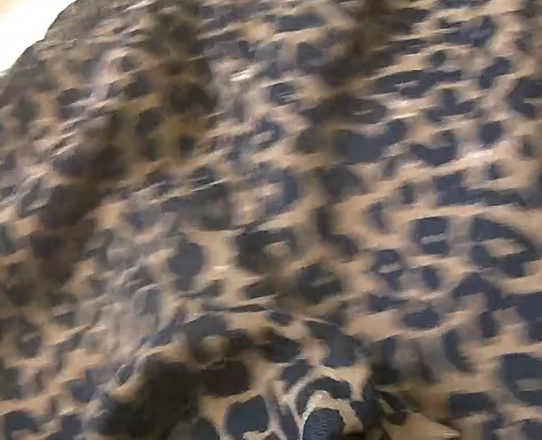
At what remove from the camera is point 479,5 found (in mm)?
255

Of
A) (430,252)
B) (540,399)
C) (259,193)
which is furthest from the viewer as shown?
(259,193)

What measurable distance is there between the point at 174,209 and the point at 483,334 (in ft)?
0.515

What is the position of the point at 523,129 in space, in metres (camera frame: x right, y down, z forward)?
(0.109, -0.044, 0.218)

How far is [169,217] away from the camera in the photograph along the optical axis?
26.5 centimetres

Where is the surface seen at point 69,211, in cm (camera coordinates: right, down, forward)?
(-11.1, -0.9, 28.4)

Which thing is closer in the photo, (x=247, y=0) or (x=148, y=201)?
(x=148, y=201)

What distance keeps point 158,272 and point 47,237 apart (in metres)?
0.080

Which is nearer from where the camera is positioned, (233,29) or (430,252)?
(430,252)

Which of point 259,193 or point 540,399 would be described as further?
point 259,193

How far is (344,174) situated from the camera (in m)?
0.248

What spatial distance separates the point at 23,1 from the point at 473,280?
613 mm

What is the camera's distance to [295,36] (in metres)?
0.289

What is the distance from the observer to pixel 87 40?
0.368m

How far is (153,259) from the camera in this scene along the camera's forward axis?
0.843 ft

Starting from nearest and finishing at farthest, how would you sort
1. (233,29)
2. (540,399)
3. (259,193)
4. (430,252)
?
1. (540,399)
2. (430,252)
3. (259,193)
4. (233,29)

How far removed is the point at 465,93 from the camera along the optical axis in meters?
0.240

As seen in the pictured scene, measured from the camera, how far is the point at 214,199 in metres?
0.262

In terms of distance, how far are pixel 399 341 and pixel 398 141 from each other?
9.4 cm

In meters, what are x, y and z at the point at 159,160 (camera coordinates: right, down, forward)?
(-0.060, -0.034, 0.288)

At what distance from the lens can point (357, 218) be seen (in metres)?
0.239

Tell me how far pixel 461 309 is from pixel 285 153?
110mm

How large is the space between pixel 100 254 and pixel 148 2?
0.186 metres
